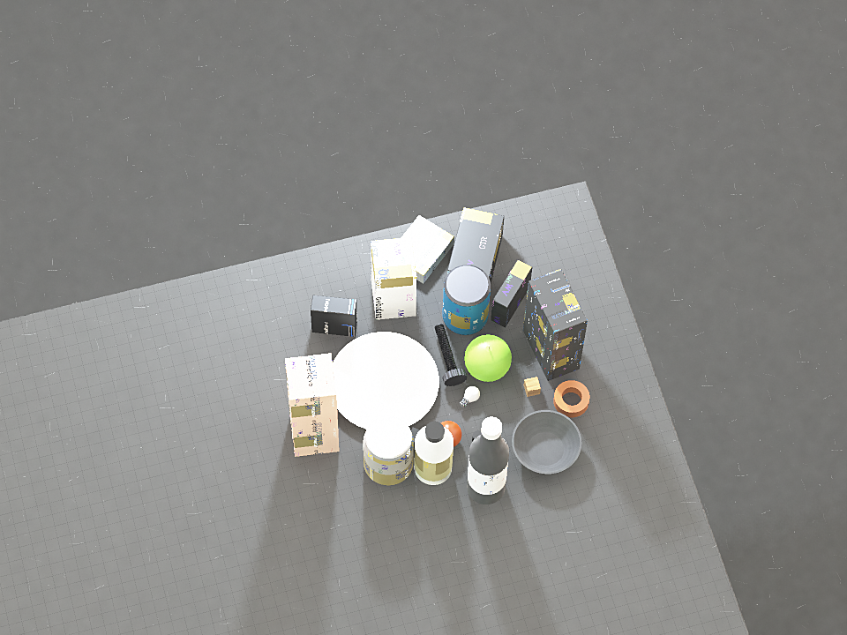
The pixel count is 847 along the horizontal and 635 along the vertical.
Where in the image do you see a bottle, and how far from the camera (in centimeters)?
(488, 464), 351.8 centimeters

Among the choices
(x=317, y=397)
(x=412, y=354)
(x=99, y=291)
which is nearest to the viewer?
(x=317, y=397)

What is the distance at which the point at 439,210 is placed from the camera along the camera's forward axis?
15.847ft

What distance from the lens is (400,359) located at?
12.321 ft

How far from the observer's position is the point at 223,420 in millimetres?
3708

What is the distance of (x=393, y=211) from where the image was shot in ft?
15.84

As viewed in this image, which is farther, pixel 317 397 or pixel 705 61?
pixel 705 61

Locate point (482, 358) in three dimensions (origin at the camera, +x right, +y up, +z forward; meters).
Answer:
(0.092, -0.065, 3.691)

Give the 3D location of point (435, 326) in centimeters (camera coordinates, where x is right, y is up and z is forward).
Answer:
(1.9, -1.5, 376.2)

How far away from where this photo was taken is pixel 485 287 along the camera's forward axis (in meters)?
3.70

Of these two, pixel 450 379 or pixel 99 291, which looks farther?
pixel 99 291

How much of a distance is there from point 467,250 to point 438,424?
0.35 metres

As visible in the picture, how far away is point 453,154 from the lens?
192.54 inches

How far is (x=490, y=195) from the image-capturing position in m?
4.85

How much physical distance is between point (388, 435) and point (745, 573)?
45.63 inches

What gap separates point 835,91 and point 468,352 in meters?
1.59

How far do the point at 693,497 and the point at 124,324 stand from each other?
37.41 inches

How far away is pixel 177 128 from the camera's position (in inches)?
193.34
